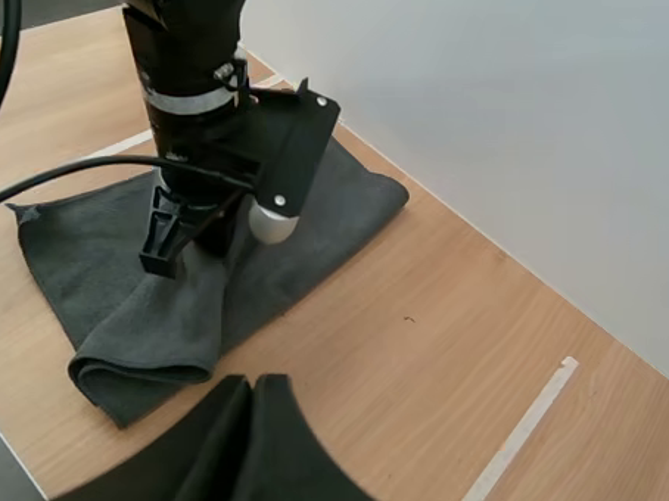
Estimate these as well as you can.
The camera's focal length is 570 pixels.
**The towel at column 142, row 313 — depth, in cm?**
42.7 centimeters.

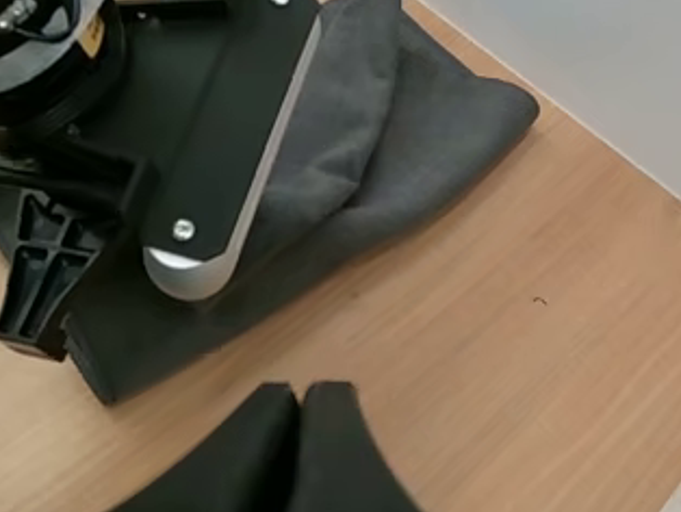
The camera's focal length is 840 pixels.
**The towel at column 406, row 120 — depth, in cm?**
57.0 centimeters.

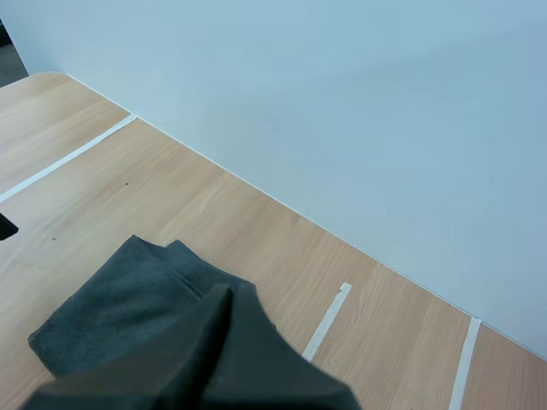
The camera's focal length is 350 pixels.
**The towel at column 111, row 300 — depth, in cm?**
40.0 centimeters.

